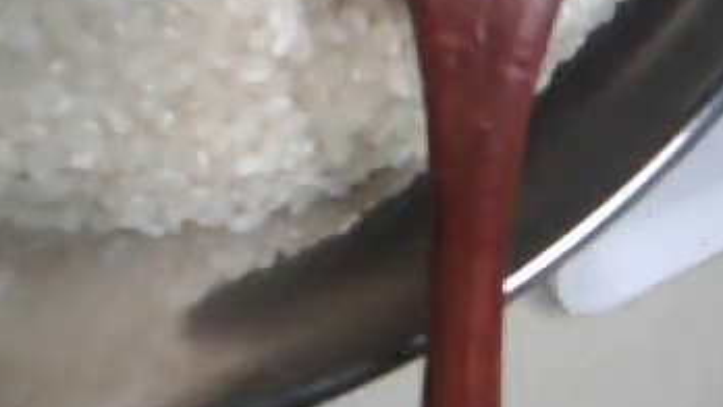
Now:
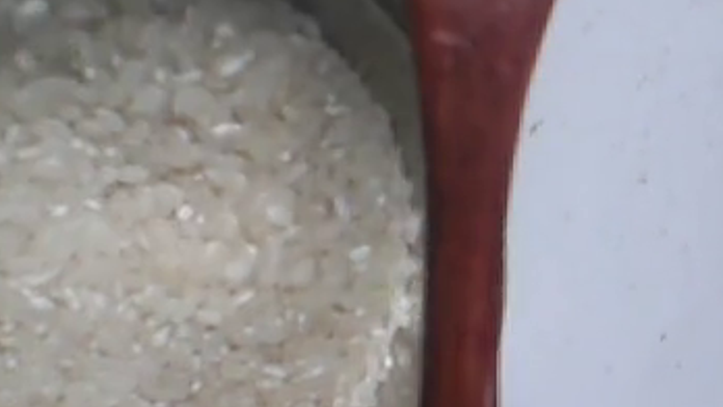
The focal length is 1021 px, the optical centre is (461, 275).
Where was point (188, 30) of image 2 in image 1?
out of view
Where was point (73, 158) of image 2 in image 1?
out of view
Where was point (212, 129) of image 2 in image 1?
out of view
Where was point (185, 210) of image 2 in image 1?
out of view
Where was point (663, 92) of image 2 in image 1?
out of view
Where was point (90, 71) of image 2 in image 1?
out of view
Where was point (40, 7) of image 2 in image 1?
out of view
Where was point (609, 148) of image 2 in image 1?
out of view
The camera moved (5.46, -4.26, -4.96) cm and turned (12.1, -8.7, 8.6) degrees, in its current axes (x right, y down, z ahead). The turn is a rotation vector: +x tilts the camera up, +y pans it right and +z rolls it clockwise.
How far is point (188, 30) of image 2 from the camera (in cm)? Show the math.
Same point in image 1: out of view, so can't triangulate
Depth by eye: about 13.6 cm
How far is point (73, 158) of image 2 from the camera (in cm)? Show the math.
Same point in image 1: out of view, so can't triangulate
Depth by eye: about 14.4 cm
